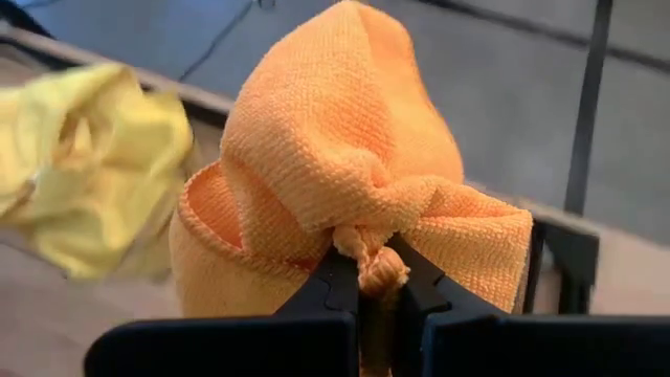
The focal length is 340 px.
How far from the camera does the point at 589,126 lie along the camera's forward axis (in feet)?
4.650

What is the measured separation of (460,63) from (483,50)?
138 millimetres

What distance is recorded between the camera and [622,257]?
0.372 metres

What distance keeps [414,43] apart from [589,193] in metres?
0.974

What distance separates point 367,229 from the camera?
9.0cm

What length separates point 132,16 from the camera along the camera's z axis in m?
1.633

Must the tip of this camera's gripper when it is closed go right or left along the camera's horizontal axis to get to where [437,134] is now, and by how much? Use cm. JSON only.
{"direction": "right", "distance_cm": 2.5}

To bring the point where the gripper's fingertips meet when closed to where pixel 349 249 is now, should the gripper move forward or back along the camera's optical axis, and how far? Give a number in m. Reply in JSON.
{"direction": "back", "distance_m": 0.023}

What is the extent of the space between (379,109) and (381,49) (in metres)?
0.035

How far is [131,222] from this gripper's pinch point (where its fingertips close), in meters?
0.264

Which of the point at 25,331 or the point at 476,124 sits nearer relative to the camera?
the point at 25,331

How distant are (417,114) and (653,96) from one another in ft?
6.378

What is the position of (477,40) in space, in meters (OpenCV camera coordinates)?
(0.642, -0.697, 1.586)

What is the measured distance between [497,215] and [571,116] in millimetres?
1648

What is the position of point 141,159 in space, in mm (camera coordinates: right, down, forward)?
(-182, -27, 309)

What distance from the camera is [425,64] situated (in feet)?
5.036

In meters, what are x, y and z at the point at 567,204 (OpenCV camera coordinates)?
(0.865, 0.061, 1.285)

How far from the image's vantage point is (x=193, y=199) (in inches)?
4.79

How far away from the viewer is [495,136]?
139.3cm

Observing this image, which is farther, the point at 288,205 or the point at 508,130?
the point at 508,130

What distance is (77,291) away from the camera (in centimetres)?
36.6

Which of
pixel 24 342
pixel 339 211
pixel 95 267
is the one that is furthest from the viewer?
pixel 24 342

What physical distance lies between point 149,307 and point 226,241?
317mm

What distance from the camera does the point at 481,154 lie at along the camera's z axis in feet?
4.464

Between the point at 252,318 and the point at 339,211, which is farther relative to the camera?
the point at 339,211

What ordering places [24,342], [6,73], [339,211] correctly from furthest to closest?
[6,73] > [24,342] > [339,211]

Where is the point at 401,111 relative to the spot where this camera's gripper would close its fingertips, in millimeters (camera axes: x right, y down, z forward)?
(10, -45, 9)
